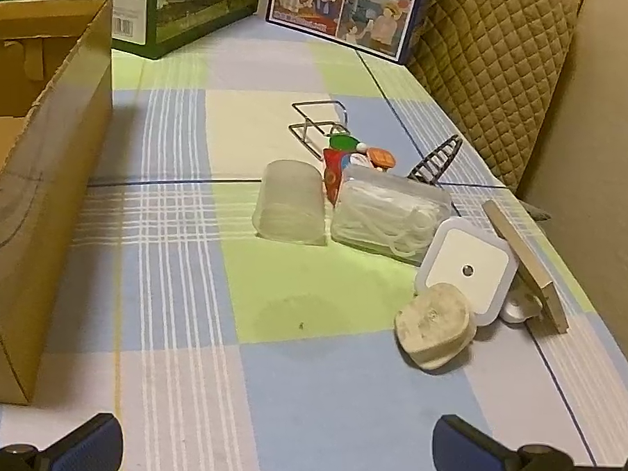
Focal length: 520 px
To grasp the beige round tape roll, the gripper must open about 5.4cm.
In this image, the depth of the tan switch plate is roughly 32.9cm.
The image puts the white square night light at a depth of 34.6cm.
